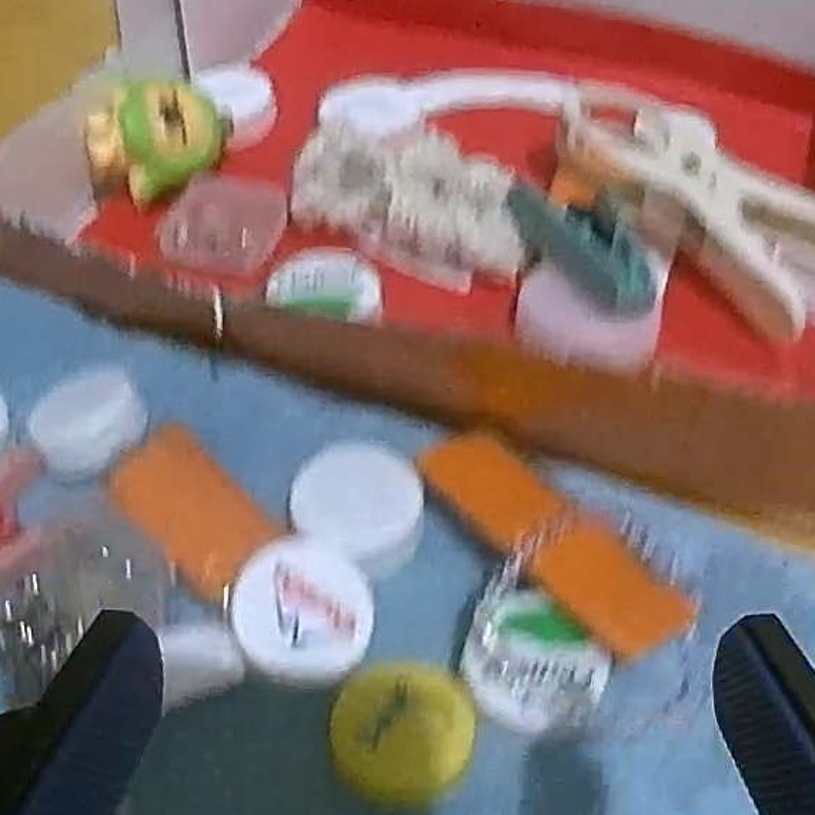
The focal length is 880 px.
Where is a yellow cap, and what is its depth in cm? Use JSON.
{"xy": [404, 722], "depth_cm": 16.6}
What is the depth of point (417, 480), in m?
0.20
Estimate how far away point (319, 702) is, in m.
0.18
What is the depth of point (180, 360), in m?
0.23
